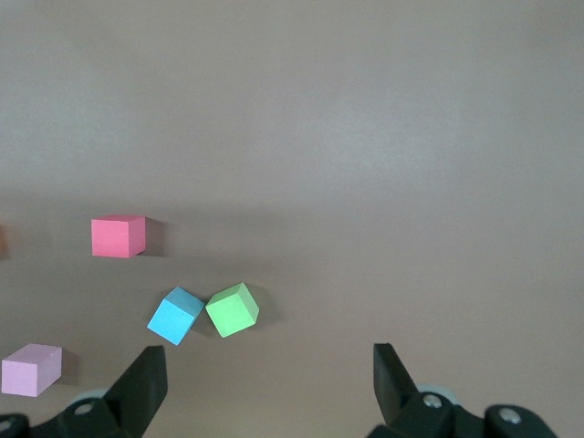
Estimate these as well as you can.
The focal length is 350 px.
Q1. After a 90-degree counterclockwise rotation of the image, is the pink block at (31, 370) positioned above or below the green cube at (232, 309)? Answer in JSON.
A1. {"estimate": "below"}

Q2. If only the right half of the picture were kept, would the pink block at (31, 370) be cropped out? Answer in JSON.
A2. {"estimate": "yes"}

